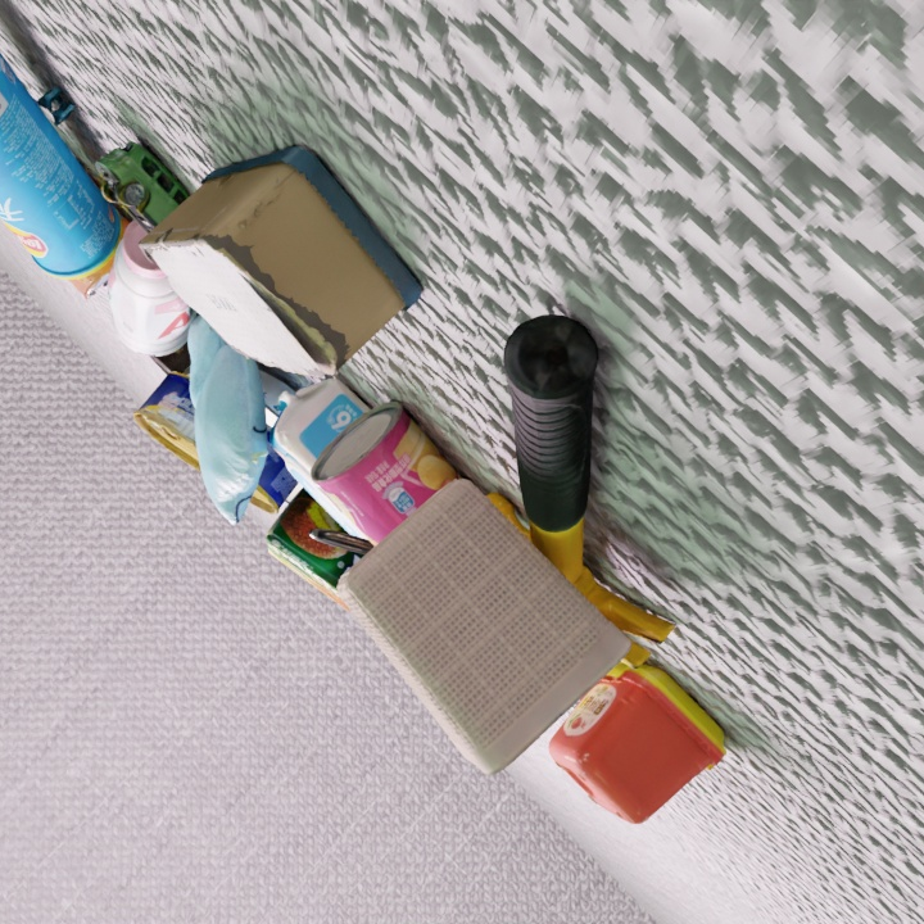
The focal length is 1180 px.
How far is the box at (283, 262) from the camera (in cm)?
54.9
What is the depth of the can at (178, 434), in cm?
94.9
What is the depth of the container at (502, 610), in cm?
56.7
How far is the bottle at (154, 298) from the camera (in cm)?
86.0
